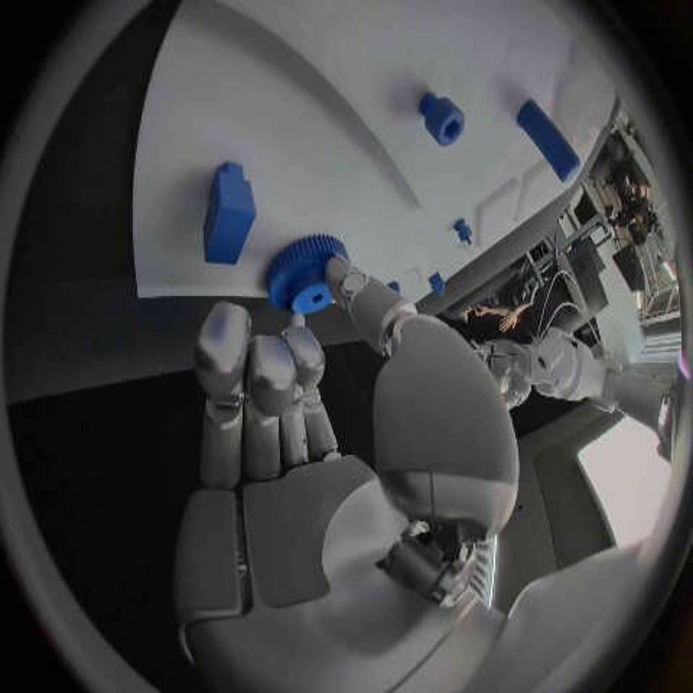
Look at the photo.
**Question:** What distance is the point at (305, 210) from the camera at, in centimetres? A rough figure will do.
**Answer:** Estimated at 9cm.

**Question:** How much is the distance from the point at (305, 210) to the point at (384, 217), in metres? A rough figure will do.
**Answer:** ~0.06m

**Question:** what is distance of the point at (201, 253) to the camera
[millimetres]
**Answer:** Estimated at 83mm.

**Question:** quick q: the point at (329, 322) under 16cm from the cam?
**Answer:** no

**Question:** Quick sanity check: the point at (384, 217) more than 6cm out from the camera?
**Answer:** yes

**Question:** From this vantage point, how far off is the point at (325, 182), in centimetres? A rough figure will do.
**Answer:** 8cm or so.

